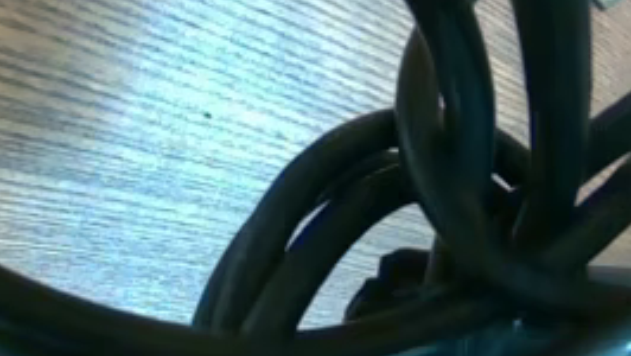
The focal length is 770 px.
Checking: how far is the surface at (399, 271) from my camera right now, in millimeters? 124 millimeters
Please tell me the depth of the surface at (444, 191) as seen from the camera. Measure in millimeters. 94 millimeters
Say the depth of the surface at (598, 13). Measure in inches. 11.3 inches
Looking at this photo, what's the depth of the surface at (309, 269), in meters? 0.105 meters
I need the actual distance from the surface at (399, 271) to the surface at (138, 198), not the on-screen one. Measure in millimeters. 85 millimeters
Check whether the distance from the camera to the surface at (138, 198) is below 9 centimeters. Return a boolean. false
